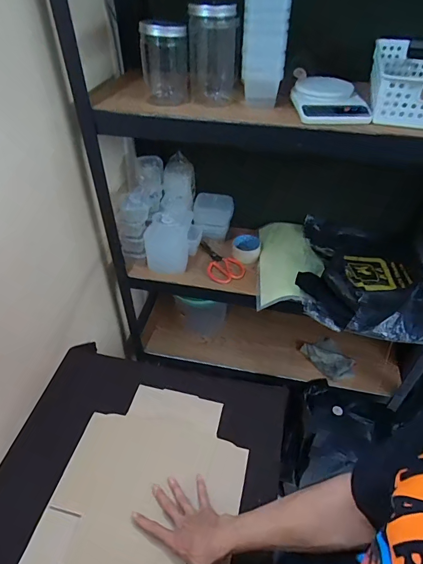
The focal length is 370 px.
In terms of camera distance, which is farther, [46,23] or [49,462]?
[49,462]

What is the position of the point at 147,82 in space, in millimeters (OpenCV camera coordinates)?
(-136, -422, 780)

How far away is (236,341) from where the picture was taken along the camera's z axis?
1.31m

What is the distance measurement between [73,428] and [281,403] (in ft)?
1.51

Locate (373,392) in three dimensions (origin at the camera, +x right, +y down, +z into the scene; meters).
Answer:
(0.521, 0.357, 1.189)

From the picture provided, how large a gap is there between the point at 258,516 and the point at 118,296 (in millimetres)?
762

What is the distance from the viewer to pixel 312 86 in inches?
28.64

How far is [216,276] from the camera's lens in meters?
1.05

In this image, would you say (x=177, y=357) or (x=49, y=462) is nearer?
(x=49, y=462)

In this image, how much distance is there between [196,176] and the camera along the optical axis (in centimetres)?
112.2

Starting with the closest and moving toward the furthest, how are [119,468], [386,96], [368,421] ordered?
[386,96] → [119,468] → [368,421]

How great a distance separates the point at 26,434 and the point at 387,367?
3.645 ft

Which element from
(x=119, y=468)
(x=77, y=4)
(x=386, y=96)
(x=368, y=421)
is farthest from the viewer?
(x=368, y=421)

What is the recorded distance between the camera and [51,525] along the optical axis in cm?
66.6

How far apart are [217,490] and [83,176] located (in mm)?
748

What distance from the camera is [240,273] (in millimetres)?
1049

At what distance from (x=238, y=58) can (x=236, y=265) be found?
0.52 m

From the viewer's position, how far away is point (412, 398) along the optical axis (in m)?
1.13

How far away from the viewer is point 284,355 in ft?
4.20

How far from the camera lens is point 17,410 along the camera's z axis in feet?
2.37

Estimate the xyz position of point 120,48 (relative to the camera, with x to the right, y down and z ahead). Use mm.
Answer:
(-233, -596, 943)

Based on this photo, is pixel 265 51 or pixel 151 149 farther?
pixel 151 149

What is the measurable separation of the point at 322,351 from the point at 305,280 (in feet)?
1.48
